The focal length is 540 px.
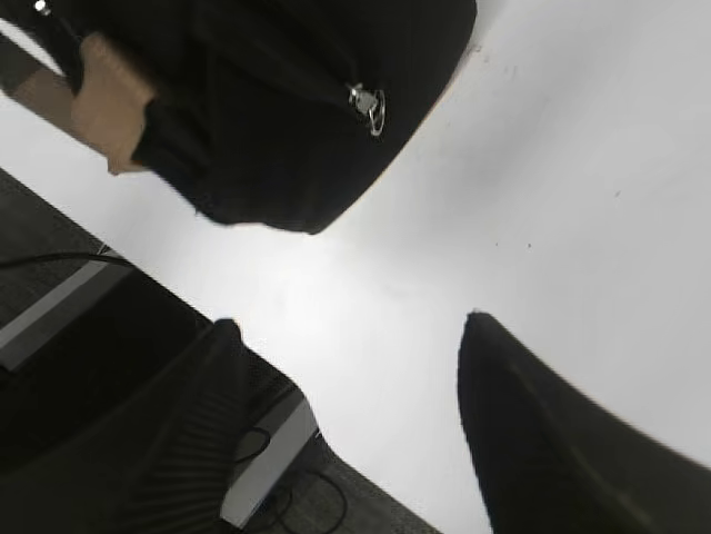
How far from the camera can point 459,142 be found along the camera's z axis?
1.090ft

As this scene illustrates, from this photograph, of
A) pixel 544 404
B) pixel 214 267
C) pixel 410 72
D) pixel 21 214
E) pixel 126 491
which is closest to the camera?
pixel 126 491

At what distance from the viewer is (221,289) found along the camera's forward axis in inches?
14.59

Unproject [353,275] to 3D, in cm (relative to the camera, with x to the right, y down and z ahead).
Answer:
(-0.3, 1.9, 35.4)

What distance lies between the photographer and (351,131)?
0.259 m

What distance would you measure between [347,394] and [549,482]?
0.300m

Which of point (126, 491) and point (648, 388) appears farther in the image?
point (648, 388)

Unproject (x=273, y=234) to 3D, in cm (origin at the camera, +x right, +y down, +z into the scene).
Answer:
(-5.6, -0.8, 35.9)

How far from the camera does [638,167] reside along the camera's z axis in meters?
0.318

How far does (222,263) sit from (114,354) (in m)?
0.373

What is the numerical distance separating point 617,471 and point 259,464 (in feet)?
2.421

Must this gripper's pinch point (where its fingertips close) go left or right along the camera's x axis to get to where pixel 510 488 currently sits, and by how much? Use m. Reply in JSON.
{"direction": "right", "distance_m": 0.026}

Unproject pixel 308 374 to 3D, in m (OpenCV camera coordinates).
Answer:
(-0.034, 0.086, 0.368)

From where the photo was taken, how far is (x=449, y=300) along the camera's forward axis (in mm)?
345

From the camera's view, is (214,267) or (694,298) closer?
(694,298)

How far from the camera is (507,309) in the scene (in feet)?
1.115

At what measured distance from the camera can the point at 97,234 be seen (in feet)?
1.248

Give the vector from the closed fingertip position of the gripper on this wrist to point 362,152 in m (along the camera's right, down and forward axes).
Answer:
(0.004, -0.074, 0.159)

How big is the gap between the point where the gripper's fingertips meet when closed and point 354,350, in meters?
0.243

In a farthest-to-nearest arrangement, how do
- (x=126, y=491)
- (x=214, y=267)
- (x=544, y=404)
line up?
(x=214, y=267) → (x=544, y=404) → (x=126, y=491)

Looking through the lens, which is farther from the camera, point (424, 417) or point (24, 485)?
point (424, 417)

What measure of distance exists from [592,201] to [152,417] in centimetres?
30.1

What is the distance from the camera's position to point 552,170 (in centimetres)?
32.5

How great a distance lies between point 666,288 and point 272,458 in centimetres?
58.8

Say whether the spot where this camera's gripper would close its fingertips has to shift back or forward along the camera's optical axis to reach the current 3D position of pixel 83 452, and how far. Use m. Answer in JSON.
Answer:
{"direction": "back", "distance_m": 0.050}

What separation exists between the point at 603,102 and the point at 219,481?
300 millimetres

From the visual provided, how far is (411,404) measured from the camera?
1.174 feet
